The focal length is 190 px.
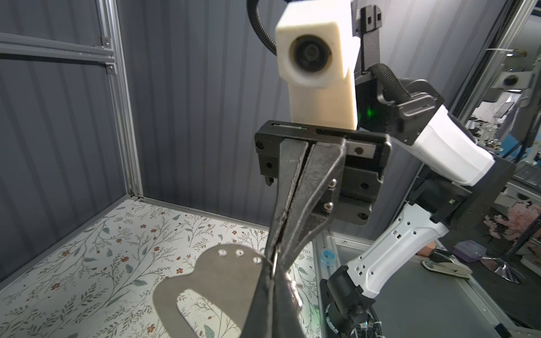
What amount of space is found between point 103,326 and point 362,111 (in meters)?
0.602

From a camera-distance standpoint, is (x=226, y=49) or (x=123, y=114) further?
(x=123, y=114)

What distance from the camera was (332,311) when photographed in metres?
0.452

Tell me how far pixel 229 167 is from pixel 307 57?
2.045 feet

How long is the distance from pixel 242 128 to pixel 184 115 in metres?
0.201

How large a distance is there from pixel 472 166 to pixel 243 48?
1.831ft

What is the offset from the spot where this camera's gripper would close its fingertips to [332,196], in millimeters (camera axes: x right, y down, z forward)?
(46, -31, 44)

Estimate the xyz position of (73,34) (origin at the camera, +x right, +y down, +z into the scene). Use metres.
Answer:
(-0.498, -0.318, 0.478)

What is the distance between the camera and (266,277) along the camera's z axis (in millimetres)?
84

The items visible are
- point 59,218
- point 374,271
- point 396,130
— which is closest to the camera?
point 396,130

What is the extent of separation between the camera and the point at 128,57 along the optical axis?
588 millimetres

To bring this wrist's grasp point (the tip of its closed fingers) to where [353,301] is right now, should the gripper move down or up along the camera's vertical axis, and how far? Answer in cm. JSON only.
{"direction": "down", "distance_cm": 20.5}

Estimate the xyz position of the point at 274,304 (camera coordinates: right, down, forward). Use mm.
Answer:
(1, 47, 70)

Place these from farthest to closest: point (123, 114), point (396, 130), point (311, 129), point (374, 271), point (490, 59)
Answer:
point (123, 114) → point (490, 59) → point (374, 271) → point (396, 130) → point (311, 129)

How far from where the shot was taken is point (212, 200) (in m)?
0.763

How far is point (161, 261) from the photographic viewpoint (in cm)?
52.5

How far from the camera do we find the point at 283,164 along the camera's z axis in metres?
0.131

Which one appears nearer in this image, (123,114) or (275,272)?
(275,272)

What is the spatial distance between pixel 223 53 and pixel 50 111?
0.451 meters

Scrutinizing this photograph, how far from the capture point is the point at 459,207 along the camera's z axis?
32.0 centimetres

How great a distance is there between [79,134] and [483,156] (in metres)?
0.914

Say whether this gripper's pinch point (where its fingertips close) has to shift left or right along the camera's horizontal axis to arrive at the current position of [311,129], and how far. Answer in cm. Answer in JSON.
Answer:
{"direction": "right", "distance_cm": 3.1}

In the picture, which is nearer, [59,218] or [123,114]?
[59,218]

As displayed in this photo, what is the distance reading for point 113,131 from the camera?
2.124ft

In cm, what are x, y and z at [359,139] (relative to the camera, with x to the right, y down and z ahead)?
(6.6, -2.0, 14.1)

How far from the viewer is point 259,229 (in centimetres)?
70.0

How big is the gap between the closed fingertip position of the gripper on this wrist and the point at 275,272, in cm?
1.0
